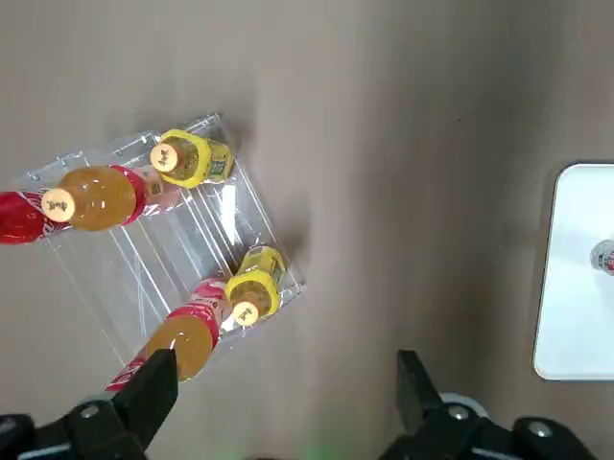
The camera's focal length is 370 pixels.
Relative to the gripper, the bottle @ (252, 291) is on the left.
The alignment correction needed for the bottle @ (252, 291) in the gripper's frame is 2 in to the left and 2 in down.
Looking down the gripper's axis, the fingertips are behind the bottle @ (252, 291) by 11 in.
